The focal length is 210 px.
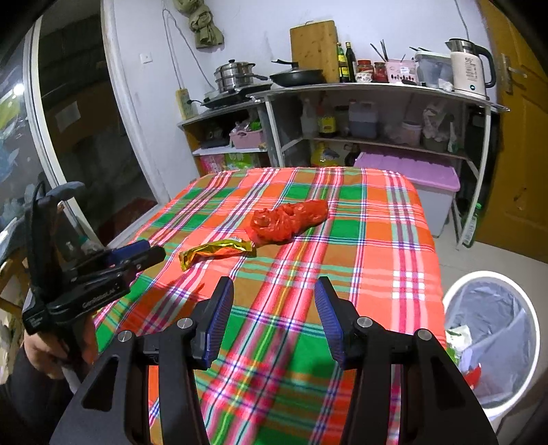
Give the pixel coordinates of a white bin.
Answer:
(493, 335)

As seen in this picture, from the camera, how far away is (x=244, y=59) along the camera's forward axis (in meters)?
1.175

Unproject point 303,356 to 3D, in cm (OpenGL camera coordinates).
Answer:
(3.0, -12.3, -17.7)

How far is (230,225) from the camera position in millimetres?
378

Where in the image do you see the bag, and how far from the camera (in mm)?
(288,223), 298 mm

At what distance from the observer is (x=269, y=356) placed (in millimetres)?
183

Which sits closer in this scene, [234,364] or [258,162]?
[234,364]

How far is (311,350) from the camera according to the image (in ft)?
0.593

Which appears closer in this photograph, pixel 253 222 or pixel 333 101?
pixel 253 222

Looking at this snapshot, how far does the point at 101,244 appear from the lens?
3.350 ft

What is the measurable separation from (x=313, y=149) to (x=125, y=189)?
2118 millimetres

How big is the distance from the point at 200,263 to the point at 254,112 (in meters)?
0.959

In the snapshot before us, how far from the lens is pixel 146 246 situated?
23.1 centimetres

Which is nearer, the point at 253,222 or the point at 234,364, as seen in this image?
the point at 234,364

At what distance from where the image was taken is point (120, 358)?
5.0cm

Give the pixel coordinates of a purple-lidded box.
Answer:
[421, 178]

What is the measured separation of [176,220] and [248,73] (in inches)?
43.07

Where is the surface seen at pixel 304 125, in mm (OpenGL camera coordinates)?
(187, 617, -1131)

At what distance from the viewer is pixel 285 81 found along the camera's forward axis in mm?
875

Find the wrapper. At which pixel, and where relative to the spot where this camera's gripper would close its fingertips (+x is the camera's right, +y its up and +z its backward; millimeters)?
[219, 252], offset (-79, 4, -171)

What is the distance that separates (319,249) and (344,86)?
2.396 feet
